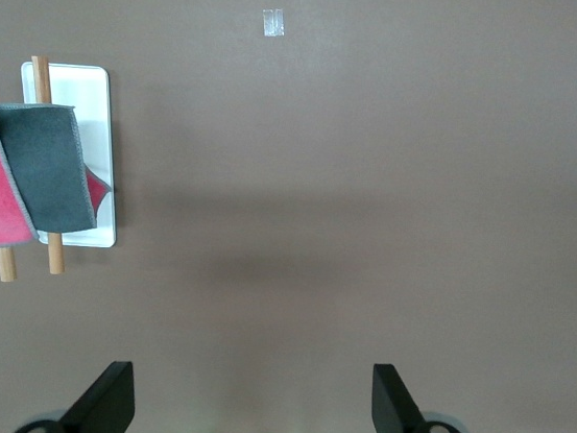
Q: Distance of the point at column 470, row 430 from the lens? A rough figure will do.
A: roughly 0.65 m
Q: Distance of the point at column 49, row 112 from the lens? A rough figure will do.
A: roughly 0.40 m
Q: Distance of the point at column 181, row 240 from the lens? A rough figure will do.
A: roughly 0.56 m
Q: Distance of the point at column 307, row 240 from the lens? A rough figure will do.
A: roughly 0.56 m
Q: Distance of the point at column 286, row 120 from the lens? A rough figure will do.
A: roughly 0.52 m
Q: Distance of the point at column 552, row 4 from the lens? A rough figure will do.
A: roughly 0.49 m
